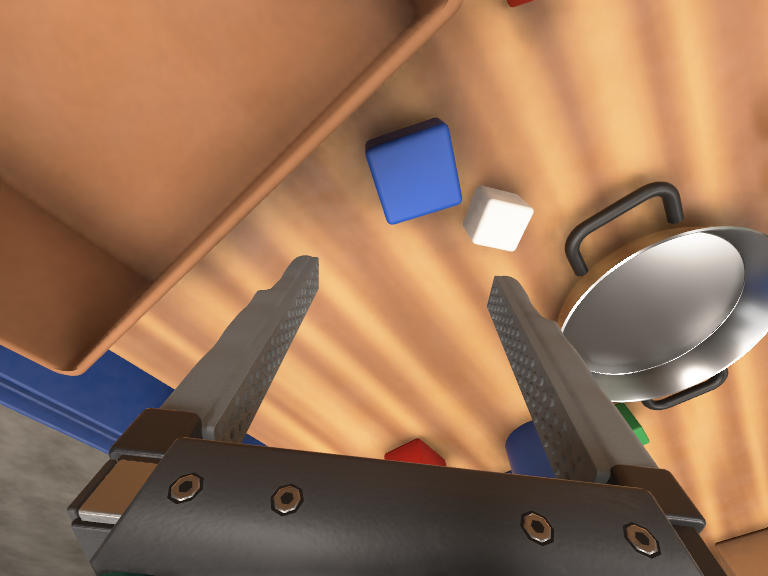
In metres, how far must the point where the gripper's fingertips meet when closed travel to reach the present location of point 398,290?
0.12

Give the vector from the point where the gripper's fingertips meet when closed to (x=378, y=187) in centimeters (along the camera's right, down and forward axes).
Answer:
(-1.3, -5.8, 4.8)

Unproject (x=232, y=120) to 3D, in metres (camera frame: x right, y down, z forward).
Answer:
(-0.091, -0.100, 0.214)

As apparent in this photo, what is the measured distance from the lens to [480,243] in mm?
237

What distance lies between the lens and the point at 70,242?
0.23m

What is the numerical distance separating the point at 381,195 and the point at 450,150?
0.05 m

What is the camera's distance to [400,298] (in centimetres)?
29.7

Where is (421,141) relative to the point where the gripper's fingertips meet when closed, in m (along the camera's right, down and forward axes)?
(0.012, -0.080, 0.034)

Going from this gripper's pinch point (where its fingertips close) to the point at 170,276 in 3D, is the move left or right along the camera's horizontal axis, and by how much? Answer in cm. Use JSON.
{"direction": "left", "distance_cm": 10.7}

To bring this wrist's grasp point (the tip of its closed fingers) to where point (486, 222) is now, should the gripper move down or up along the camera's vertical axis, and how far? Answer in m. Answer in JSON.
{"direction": "up", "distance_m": 0.039}

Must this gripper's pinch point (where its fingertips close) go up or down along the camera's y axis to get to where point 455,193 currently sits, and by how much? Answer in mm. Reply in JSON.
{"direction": "up", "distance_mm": 55}

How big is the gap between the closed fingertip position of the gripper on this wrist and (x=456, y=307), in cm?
14.8

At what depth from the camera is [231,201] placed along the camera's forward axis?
0.781 feet

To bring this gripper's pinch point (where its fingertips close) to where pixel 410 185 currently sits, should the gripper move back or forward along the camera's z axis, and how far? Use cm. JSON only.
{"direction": "forward", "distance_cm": 4.7}

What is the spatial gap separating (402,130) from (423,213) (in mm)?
51

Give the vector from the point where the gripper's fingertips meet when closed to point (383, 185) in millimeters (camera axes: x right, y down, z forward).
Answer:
(-10, -59, 47)

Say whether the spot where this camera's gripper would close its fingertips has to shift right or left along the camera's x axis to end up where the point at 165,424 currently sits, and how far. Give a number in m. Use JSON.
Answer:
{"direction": "left", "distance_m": 0.053}

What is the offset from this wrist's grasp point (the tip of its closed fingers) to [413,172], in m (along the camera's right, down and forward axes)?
(0.008, -0.066, 0.043)

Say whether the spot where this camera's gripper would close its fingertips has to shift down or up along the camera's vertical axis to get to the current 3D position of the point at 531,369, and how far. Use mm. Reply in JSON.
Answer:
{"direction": "down", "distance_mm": 28}

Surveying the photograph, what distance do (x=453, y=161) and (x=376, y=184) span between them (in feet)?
0.15
